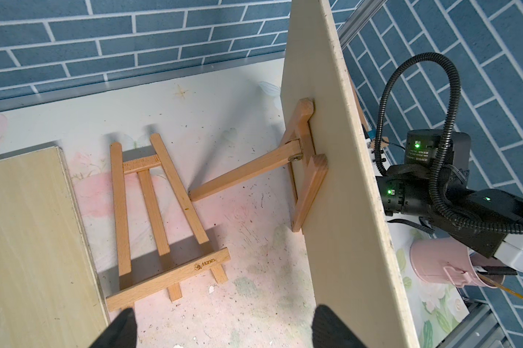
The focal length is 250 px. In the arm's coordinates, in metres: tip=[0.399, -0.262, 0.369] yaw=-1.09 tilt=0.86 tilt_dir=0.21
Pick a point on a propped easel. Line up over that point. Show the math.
Propped easel: pixel (168, 280)
Spot straight below the gripper: (165, 277)
Offset right in the image ≈ 0.006 m
Offset up in the image ≈ -0.004 m
Image right, in the arm's axes = (cos(yaw), sin(yaw)) = (cos(-1.09), sin(-1.09)) = (0.462, -0.887)
Image up, in the arm's axes = (-sin(yaw), cos(yaw)) = (0.887, 0.462)
Move = offset right × image right + offset up × image up = 0.006 × (0.462, -0.887) + (-0.004) × (0.887, 0.462) = (-0.001, -0.007) m
Goal = tip + move = (0.399, -0.262) + (-0.001, -0.007) = (0.398, -0.269) m
Distance to move = √((-0.001)² + (-0.007)²) = 0.007 m
Lined up to begin with (within 0.02 m)? 0.007 < 0.02, so yes
